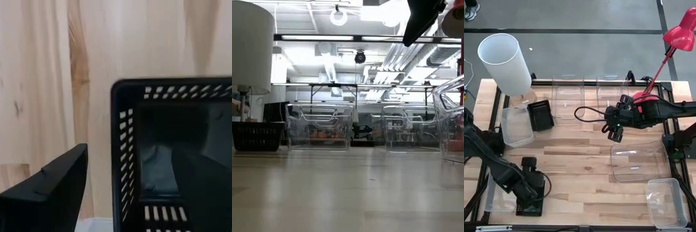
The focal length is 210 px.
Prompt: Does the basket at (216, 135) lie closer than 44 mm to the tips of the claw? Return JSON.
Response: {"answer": false}

